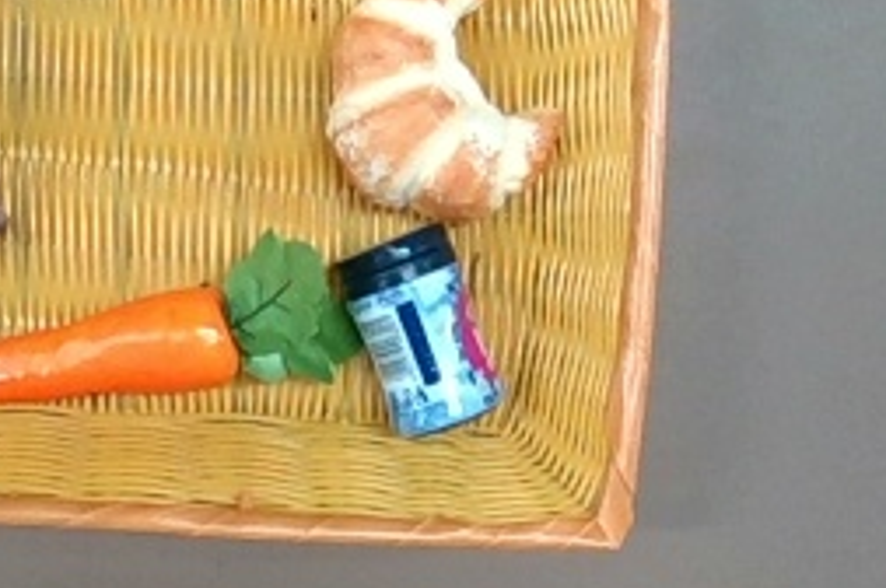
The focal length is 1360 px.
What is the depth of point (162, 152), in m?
0.57
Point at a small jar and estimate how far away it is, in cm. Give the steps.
Position in the image: (418, 327)
Edge pixels: (386, 245), (457, 424)
Size in pixels = √((457 - 386)² + (424 - 245)²) = 193 px
True size ≈ 7.7 cm
Distance = focal length × true size / size in pixels = 1360 × 7.7 / 193 = 54.3 cm
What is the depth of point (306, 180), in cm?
57.0
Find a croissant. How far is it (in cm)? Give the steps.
Position in the image: (435, 96)
Edge pixels: (358, 0), (493, 213)
Size in pixels = √((493 - 358)² + (213 - 0)²) = 252 px
True size ≈ 9.9 cm
Distance = focal length × true size / size in pixels = 1360 × 9.9 / 252 = 53.4 cm
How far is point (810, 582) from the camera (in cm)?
60.2
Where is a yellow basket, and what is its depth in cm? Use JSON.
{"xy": [586, 85], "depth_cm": 53.5}
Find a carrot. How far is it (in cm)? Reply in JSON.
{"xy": [85, 351], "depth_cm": 55.9}
